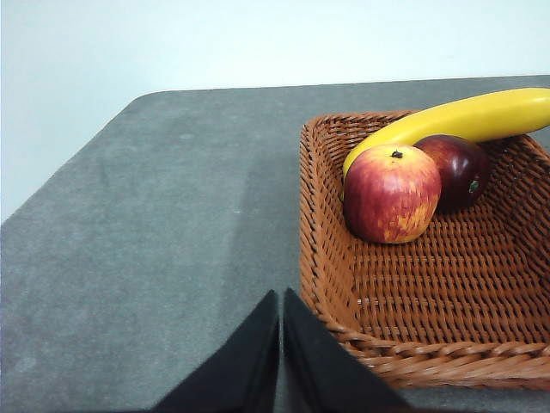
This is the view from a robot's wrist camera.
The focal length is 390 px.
Question: Should a planner that only sees the right half of the picture be able to grasp the red-and-yellow apple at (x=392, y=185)?
Answer: yes

Question: If the goal is to get the red-and-yellow apple nearer the photo's vertical midline, should I tap its left or right side?
Answer: right

